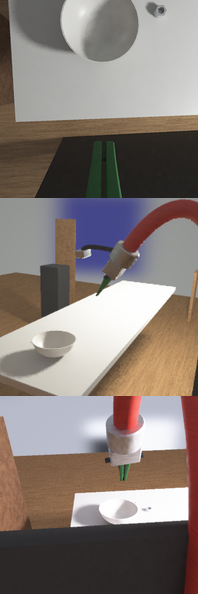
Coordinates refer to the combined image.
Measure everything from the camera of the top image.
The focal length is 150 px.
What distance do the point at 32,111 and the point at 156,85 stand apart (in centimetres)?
32.5

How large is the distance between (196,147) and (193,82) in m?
0.688

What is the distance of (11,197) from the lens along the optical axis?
115.7 cm

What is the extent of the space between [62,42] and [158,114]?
0.309 metres

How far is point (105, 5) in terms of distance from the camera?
35.2 cm

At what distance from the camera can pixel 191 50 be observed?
15.55 inches

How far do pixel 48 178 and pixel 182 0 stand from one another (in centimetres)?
77.0

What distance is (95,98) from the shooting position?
0.382 m

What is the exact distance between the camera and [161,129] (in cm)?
122.0

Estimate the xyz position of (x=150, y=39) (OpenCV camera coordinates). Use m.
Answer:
(0.135, -0.155, 0.383)

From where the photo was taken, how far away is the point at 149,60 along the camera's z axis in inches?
15.24

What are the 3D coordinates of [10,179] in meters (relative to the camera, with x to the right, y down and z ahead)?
(-0.666, 0.608, 1.147)

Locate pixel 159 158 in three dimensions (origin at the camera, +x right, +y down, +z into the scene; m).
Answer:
(0.321, 0.312, 0.771)

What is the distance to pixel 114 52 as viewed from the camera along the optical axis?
357 millimetres

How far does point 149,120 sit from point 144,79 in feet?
2.944

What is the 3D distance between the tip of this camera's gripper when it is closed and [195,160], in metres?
0.826

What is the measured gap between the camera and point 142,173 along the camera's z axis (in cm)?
63.6

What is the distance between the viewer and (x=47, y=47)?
0.364 meters

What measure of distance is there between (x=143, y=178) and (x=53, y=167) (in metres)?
0.412
